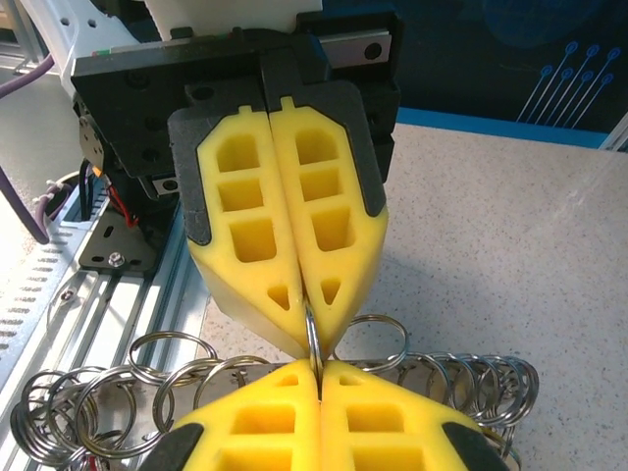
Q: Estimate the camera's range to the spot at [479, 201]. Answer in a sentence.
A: The spot at [479, 201] sits about 51.4 centimetres away.
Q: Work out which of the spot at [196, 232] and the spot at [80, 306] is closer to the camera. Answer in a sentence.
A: That's the spot at [196, 232].
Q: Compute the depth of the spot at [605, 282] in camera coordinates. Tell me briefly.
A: Roughly 44.5 centimetres.
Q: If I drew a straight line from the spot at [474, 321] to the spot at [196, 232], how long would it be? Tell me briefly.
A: ~35.4 centimetres
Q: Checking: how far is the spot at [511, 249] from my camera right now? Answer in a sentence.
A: The depth is 45.9 centimetres.
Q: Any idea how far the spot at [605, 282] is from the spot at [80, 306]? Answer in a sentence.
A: The distance is about 55.7 centimetres.
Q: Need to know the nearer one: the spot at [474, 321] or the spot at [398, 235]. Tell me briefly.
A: Going with the spot at [474, 321].
